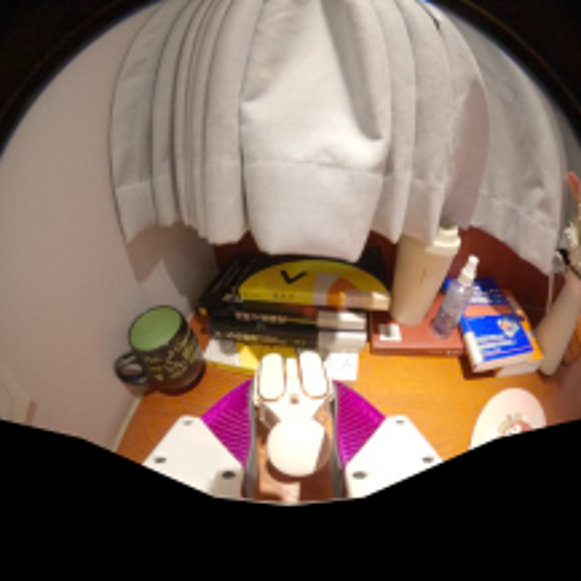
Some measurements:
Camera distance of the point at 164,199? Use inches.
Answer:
It's 10.5 inches away.
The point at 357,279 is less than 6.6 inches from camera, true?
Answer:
No.
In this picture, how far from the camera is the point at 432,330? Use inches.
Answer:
13.4 inches from the camera.
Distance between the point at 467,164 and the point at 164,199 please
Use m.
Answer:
Looks like 0.427 metres.
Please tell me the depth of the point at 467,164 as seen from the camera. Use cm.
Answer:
21.8 centimetres.
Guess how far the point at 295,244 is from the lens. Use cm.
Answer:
Somewhere near 18.7 centimetres.
